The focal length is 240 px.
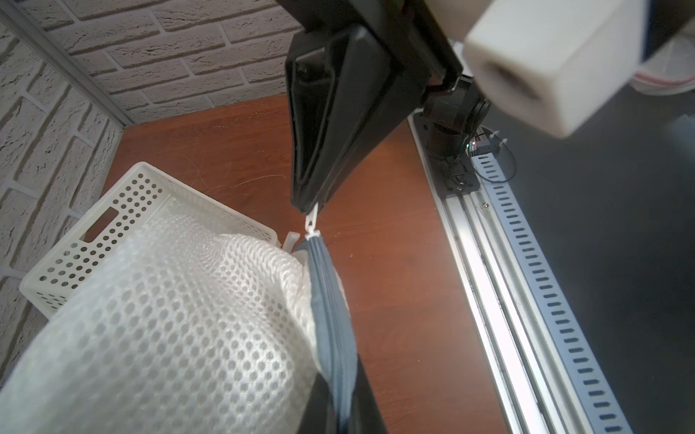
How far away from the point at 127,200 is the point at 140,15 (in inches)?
13.79

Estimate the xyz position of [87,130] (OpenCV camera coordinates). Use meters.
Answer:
(-0.595, -0.205, 0.570)

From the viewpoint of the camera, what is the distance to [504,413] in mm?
299

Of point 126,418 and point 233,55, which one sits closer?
point 126,418

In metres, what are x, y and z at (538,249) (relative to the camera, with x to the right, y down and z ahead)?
(0.299, 0.037, 0.373)

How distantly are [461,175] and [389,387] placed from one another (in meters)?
0.342

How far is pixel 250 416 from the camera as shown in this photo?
0.073 metres

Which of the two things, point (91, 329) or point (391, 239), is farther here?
point (391, 239)

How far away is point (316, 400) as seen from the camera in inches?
2.61

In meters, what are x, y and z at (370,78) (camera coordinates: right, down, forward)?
(0.012, -0.058, 0.104)

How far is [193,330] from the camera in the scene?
0.076 meters

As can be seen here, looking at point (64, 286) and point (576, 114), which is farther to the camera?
point (64, 286)

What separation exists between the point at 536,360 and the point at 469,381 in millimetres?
90

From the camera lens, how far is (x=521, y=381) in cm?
31.0

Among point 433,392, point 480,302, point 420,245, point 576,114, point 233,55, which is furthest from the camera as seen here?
point 233,55

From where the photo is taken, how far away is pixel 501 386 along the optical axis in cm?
31.1

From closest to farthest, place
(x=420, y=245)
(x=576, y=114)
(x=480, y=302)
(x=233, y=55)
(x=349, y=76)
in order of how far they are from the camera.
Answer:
(x=576, y=114)
(x=349, y=76)
(x=480, y=302)
(x=420, y=245)
(x=233, y=55)

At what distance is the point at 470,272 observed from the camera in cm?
37.5

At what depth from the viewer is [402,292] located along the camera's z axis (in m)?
0.376

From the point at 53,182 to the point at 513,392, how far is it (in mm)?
864

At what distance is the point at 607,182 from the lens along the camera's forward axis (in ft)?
1.308

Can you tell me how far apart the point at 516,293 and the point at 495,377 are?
0.113 meters

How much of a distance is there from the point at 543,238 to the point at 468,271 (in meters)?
0.125
